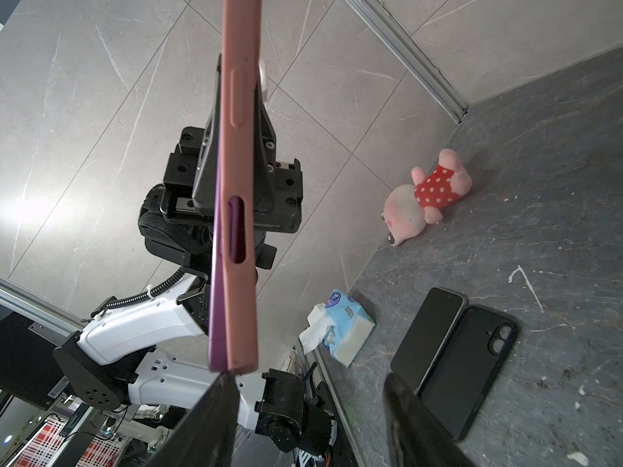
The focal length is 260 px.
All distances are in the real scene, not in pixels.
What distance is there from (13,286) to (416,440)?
2.881ft

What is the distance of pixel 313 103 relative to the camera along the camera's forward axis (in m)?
0.681

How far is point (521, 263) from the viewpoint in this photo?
34.7cm

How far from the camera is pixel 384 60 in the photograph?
2.285 feet

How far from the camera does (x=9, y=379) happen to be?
0.621m

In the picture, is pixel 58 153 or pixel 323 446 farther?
pixel 58 153

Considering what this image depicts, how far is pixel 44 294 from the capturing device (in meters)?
0.606

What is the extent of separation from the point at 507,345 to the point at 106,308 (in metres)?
0.509

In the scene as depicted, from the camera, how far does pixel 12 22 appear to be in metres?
0.533

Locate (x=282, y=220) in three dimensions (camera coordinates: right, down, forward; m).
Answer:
(-0.022, -0.009, 0.195)

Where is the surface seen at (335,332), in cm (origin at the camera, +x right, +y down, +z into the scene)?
(4.8, 18.4, 52.1)

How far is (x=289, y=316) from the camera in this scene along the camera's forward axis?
74.5cm

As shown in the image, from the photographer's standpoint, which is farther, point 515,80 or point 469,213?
point 515,80

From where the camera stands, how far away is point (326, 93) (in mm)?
683

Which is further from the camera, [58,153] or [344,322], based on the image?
[58,153]

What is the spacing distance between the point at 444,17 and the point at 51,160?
0.910 metres

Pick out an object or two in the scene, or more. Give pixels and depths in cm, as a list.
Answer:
- pink phone case (239, 161): 8.8 cm
- tissue pack (345, 327): 51.4 cm

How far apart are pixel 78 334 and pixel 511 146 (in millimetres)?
759
